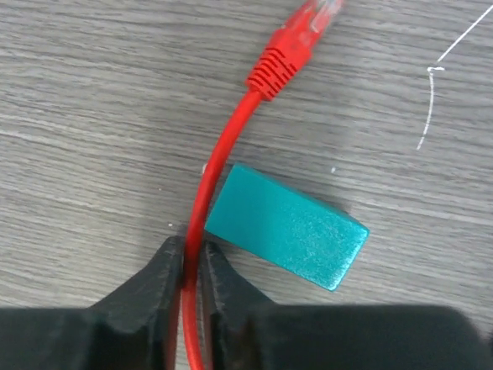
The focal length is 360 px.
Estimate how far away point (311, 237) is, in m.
0.120
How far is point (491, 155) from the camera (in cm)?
13.2
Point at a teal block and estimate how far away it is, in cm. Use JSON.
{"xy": [269, 219], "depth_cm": 12.1}
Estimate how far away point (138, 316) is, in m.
0.073
